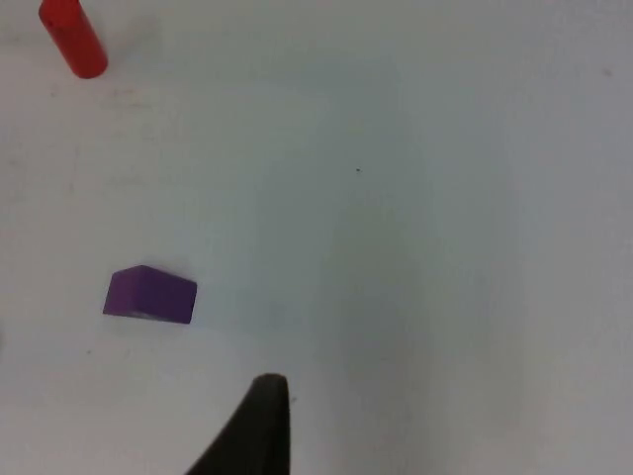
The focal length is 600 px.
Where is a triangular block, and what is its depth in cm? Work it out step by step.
Location: (149, 295)
Endpoints: (109, 288), (195, 298)
Size in pixels = sqrt((195 - 109)**2 + (298 - 288)**2) = 87 px
Real size ~ 5.7 cm
Depth = focal length * real size / size in pixels = 600 * 5.7 / 87 = 39.3 cm
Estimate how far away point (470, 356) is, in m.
0.40
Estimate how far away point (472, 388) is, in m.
0.39
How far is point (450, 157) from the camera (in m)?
0.45
